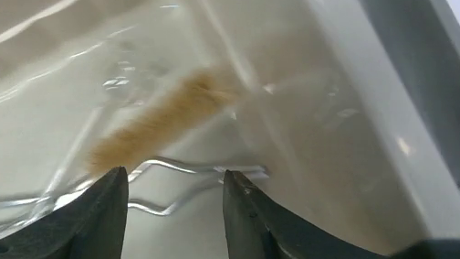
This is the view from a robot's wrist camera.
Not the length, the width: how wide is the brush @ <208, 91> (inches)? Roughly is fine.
1 inch

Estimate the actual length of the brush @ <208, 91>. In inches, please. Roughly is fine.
4 inches

